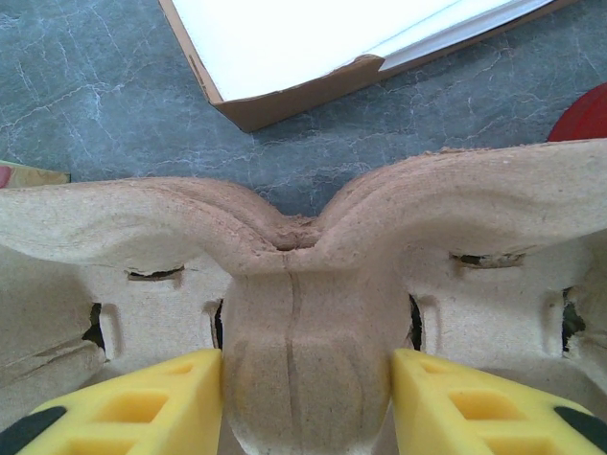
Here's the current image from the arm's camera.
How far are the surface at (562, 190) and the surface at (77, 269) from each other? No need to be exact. about 0.14m
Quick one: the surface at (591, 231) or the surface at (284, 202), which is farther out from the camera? the surface at (284, 202)
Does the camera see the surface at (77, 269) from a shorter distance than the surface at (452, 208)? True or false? false
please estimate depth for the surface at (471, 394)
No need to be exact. about 0.07m
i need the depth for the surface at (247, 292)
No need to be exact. about 0.09m
